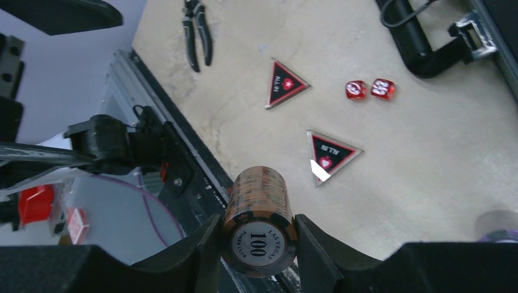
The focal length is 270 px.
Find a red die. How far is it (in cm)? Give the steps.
Position in the image: (383, 86)
Edge pixels: (372, 86), (393, 91)
Size in pixels = √((393 - 372)² + (91 - 86)²) = 22 px
True size ≈ 2.1 cm
Distance from the camera = focal length · true size / size in pixels = 270 · 2.1 / 22 = 25.8 cm
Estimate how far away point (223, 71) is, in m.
0.419
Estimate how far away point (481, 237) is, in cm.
22.9
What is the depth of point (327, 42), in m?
0.312
